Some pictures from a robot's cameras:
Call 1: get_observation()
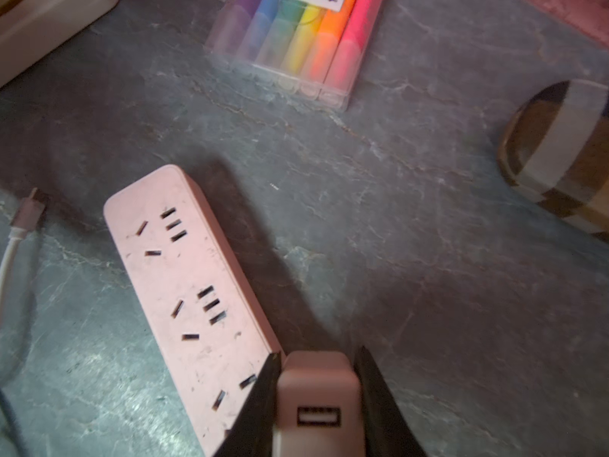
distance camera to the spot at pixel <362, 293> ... 14.8 cm.
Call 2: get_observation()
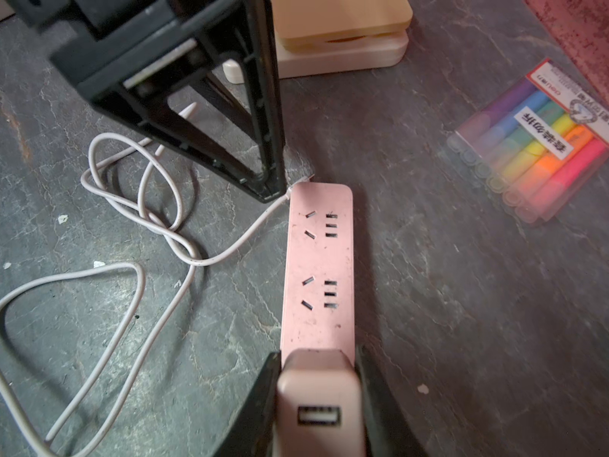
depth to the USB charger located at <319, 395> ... 7.3 cm.
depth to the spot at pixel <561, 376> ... 17.5 cm.
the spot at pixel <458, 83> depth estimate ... 24.6 cm.
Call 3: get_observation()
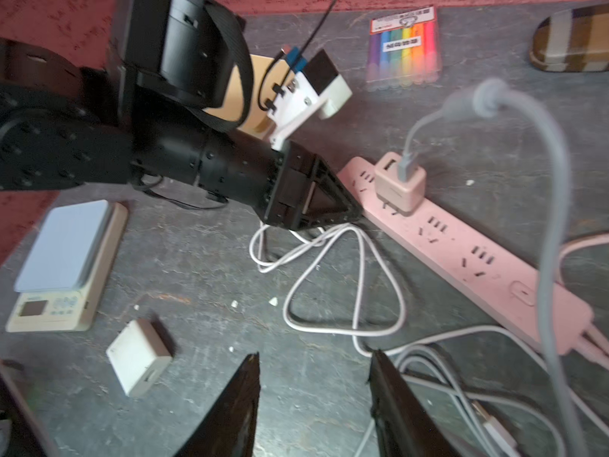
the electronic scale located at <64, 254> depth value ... 37.0 cm.
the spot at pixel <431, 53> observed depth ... 33.4 cm.
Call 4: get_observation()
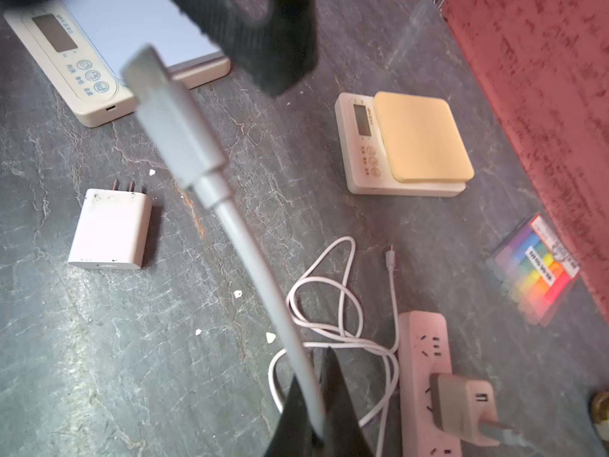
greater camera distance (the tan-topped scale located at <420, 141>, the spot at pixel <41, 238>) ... The tan-topped scale located at <420, 141>.
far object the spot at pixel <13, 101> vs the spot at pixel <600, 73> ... The spot at pixel <600, 73>.
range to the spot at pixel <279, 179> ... 29.6 cm.
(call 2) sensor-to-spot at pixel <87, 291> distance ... 18.5 cm.
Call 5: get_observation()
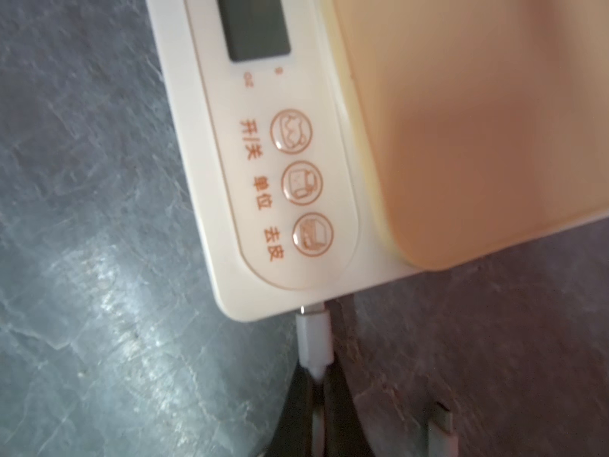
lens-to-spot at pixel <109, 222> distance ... 8.8 cm.
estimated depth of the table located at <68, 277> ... 8.8 cm.
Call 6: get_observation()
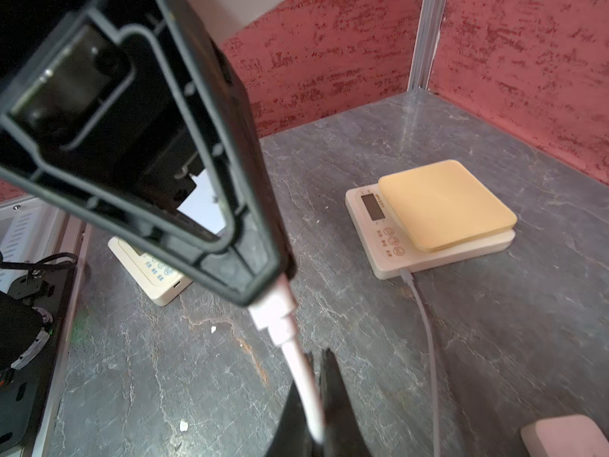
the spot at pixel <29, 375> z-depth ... 26.4 cm.
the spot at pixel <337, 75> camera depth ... 55.9 cm.
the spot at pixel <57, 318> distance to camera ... 30.3 cm.
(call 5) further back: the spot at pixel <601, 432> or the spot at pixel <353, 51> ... The spot at pixel <601, 432>.
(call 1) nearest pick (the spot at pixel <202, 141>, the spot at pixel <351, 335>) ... The spot at pixel <351, 335>.
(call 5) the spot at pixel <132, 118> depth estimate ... 8.8 cm.
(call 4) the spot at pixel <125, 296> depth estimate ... 22.2 cm.
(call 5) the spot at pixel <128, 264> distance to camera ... 9.0 cm.
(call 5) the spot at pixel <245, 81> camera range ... 7.0 cm.
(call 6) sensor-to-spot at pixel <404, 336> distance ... 25.8 cm.
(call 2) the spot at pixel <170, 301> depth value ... 18.4 cm.
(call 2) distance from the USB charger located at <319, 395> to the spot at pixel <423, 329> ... 13.8 cm.
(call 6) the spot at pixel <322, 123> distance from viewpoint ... 54.1 cm.
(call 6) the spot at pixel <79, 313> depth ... 31.3 cm.
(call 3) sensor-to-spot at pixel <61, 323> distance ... 34.1 cm.
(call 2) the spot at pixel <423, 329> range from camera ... 18.2 cm.
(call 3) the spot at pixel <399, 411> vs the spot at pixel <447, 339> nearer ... The spot at pixel <399, 411>.
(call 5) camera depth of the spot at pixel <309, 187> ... 7.3 cm.
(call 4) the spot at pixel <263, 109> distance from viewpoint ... 32.2 cm.
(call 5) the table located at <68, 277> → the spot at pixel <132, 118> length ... 5.4 cm.
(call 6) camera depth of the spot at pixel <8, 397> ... 25.3 cm.
